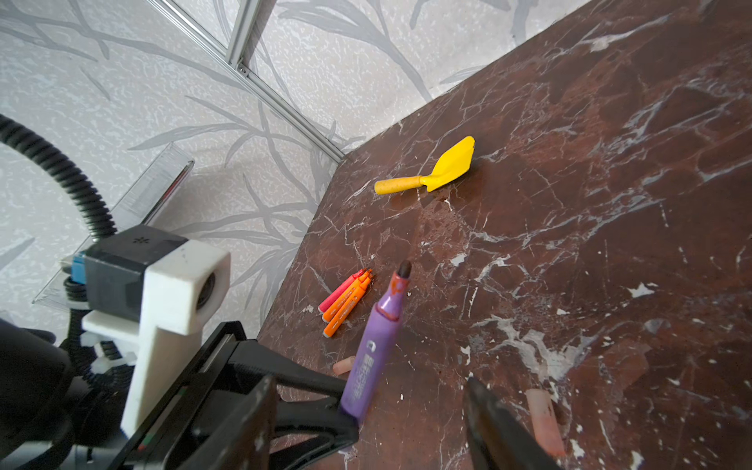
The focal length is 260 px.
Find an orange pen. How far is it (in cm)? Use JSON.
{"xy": [330, 330], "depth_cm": 43.1}
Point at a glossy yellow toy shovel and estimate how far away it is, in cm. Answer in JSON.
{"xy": [452, 163], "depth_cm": 39.3}
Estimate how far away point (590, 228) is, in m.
0.230
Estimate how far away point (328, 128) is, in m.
0.848
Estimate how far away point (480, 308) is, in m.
0.270
